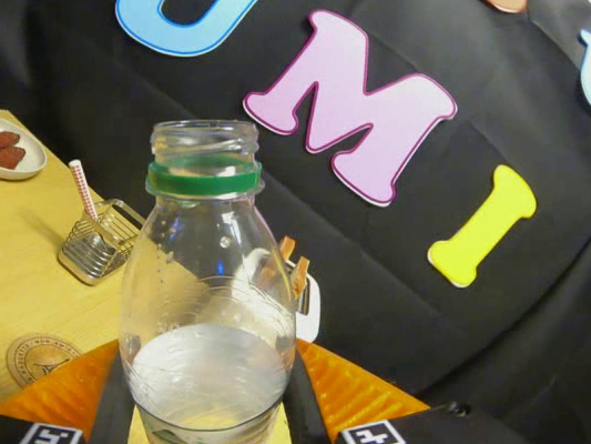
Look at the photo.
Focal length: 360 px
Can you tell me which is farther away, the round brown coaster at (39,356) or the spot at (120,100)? the spot at (120,100)
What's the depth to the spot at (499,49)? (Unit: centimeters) roughly 61.7 cm
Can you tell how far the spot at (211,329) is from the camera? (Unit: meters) roughly 0.095 m
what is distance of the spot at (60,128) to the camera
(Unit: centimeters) roughly 66.7 cm
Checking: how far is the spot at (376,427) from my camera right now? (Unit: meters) roughly 0.077 m
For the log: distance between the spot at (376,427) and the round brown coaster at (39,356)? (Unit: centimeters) roughly 37.3 cm
